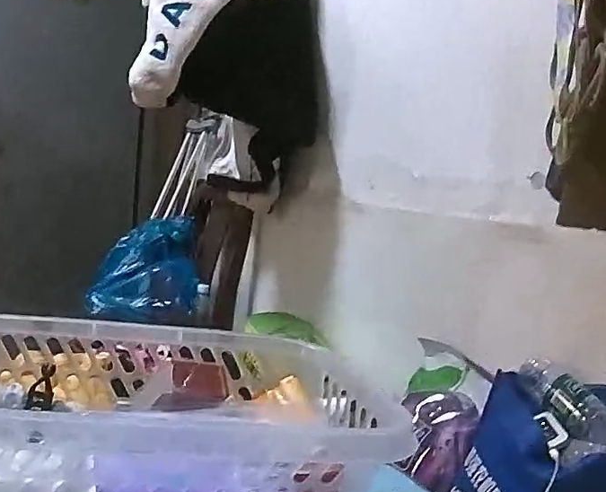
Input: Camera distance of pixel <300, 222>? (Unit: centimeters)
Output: Roughly 167 cm.
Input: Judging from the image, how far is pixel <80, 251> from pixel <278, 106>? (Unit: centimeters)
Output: I get 159 cm.
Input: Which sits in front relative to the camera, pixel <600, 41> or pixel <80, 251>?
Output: That's pixel <600, 41>.
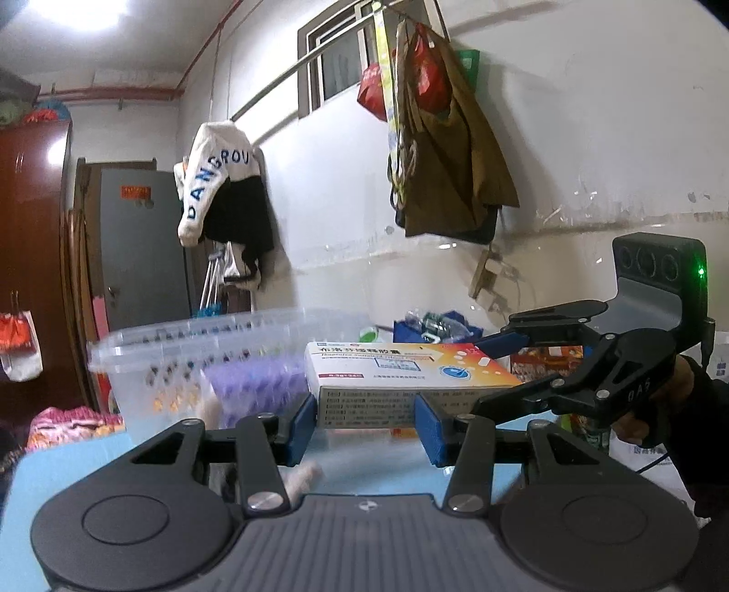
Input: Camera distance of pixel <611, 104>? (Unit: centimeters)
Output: Roughly 54 cm.
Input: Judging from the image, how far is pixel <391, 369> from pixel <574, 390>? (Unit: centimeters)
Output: I get 10 cm.
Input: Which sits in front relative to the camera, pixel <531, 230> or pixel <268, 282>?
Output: That's pixel <531, 230>.
